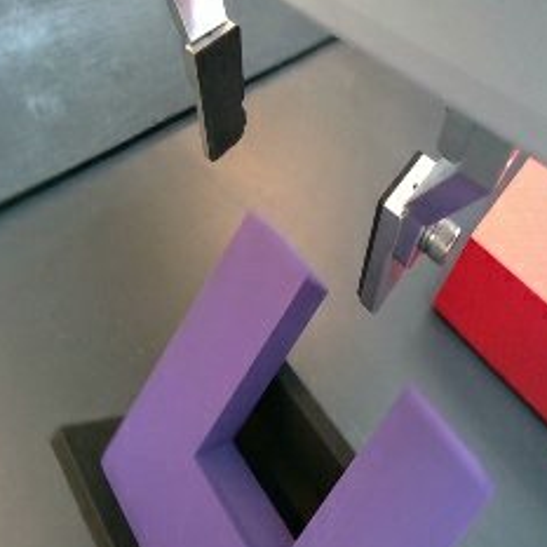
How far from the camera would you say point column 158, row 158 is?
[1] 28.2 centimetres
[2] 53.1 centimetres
1

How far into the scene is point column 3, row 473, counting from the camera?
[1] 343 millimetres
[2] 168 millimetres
2

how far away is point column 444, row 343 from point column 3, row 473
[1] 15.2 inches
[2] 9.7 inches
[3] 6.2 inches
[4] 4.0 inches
2

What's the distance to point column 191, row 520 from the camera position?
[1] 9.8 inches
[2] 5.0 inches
2

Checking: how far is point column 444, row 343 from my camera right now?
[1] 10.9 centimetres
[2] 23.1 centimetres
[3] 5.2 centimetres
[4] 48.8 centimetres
2

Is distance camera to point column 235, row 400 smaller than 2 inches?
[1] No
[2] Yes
1

